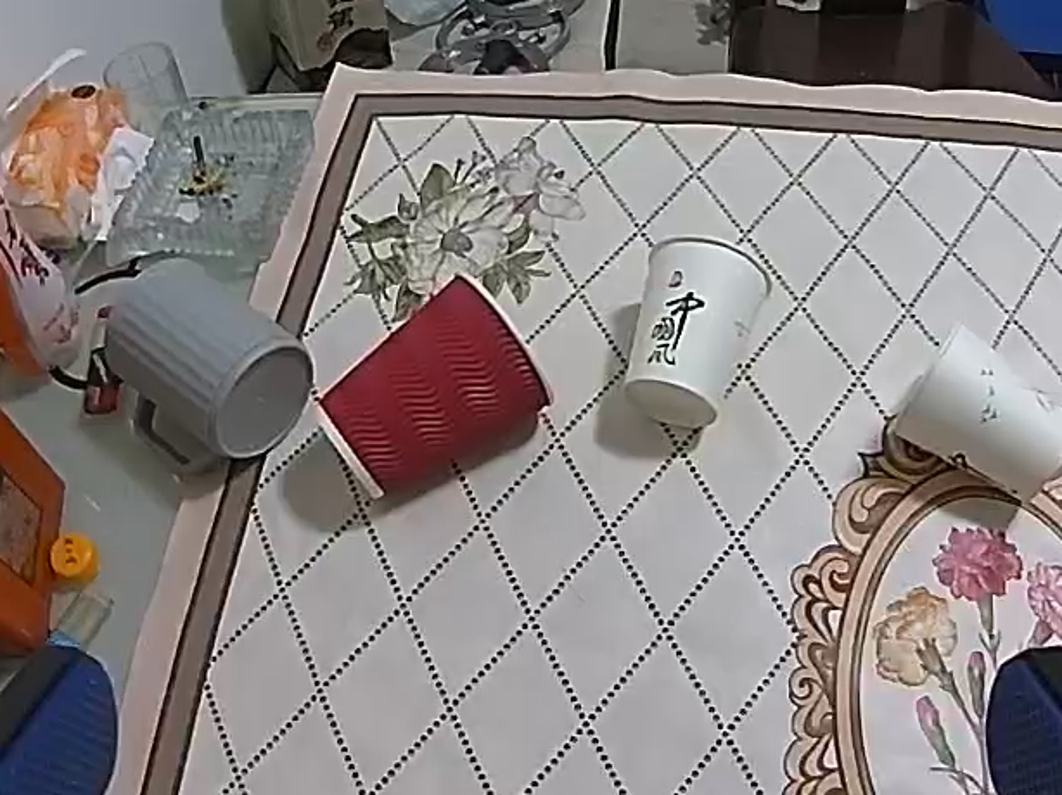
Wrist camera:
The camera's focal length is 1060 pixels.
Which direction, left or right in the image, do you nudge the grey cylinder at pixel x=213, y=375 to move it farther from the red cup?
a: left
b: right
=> a
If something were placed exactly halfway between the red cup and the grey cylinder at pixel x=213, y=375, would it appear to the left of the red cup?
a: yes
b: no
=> a
